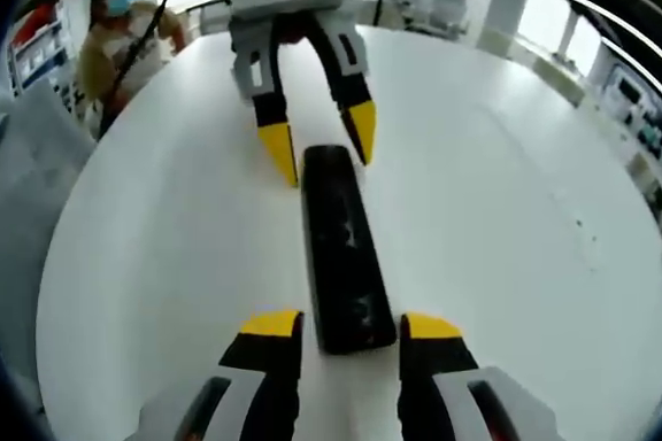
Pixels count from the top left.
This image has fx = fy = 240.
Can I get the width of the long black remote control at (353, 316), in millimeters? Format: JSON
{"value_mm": 40}
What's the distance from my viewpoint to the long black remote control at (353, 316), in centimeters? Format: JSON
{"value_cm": 11.7}
